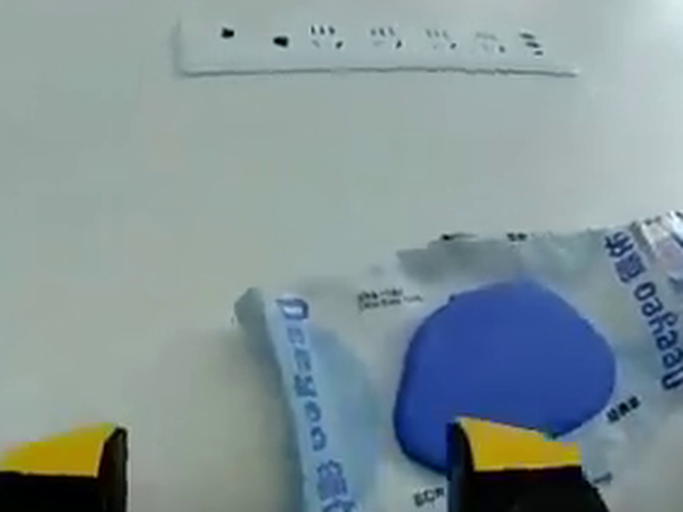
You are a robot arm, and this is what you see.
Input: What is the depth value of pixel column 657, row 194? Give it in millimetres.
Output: 298 millimetres
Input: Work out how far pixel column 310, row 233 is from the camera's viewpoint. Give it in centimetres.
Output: 23.0 centimetres
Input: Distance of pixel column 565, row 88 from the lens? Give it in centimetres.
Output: 33.3 centimetres
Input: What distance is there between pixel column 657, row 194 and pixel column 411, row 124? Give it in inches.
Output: 7.2 inches
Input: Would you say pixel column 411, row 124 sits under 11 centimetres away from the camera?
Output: no
